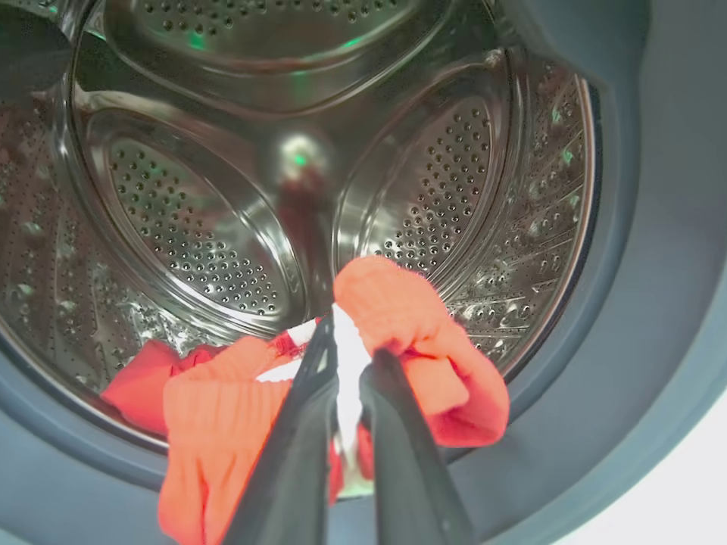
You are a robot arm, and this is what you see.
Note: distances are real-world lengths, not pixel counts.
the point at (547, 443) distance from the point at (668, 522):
6 centimeters
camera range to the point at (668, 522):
15 centimeters
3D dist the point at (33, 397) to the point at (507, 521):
24 centimeters
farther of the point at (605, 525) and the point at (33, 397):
the point at (33, 397)
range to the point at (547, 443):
16 centimeters
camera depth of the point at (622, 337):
13 centimeters
